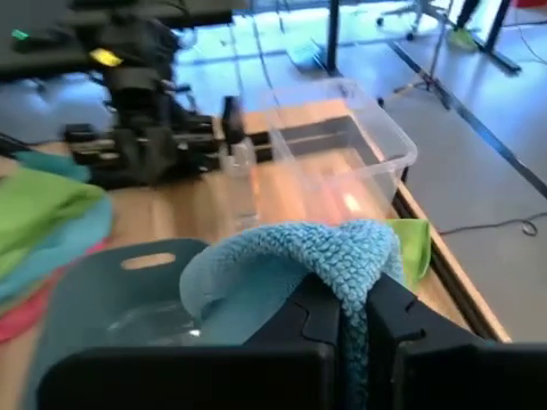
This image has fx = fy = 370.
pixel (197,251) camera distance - 48 cm
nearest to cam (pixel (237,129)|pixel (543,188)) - Pixel (237,129)
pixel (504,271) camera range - 150 cm
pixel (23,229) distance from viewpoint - 54 cm
